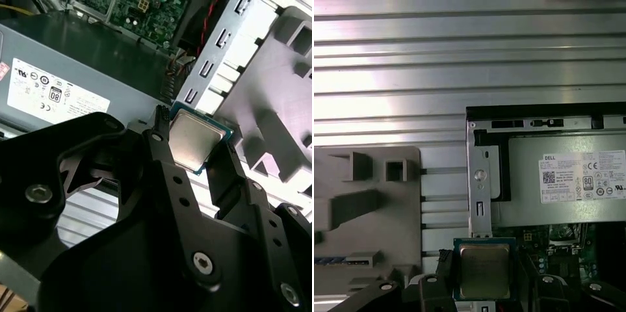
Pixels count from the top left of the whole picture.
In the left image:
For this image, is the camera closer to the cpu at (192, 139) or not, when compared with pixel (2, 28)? yep
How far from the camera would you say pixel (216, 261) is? The camera is 65 mm from pixel (216, 261).
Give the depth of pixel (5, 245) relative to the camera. Estimated at 62 mm.
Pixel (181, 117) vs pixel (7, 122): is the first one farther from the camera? nope
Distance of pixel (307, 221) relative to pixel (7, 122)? It comes to 238 mm.
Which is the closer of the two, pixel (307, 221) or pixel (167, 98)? Pixel (307, 221) is nearer the lens.
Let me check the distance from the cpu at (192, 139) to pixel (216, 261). About 92 mm apart.
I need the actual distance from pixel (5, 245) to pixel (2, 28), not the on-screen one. Estimated: 186 mm.
